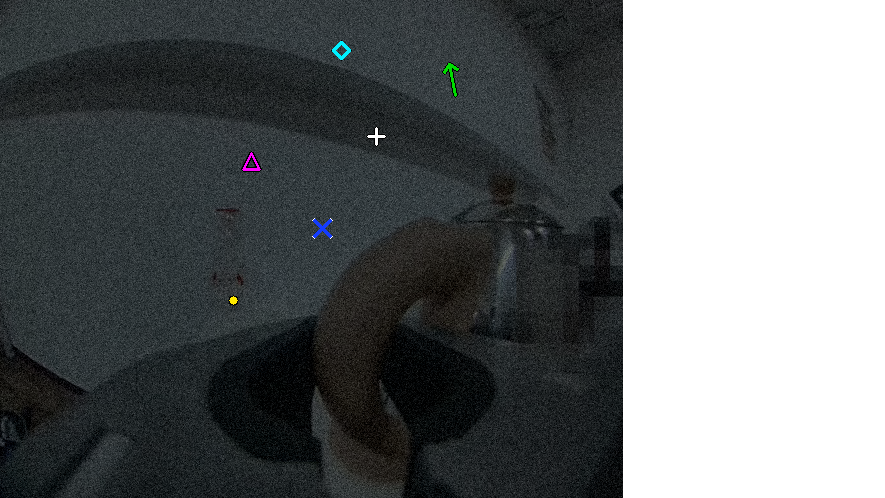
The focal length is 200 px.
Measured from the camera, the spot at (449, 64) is 403 mm away.
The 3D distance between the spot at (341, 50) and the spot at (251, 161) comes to 403 mm.
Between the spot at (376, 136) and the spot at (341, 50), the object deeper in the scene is the spot at (376, 136).
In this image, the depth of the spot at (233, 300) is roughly 559 mm.
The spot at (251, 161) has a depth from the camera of 543 mm.
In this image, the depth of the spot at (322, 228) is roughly 621 mm.
